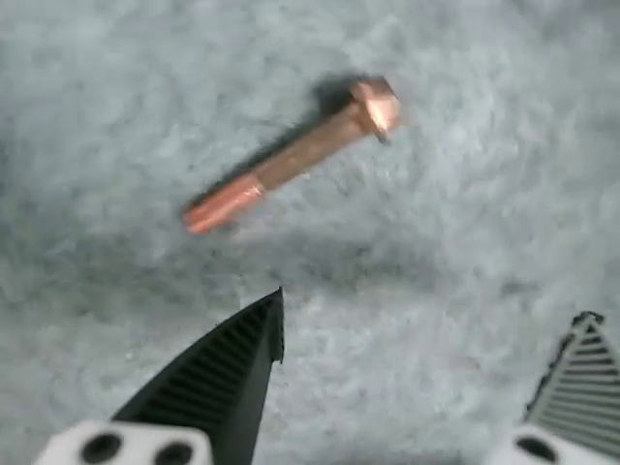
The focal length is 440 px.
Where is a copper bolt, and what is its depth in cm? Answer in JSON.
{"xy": [371, 111], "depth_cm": 12.1}
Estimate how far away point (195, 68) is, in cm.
13.2
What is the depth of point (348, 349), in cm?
16.4
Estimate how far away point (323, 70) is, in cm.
12.9
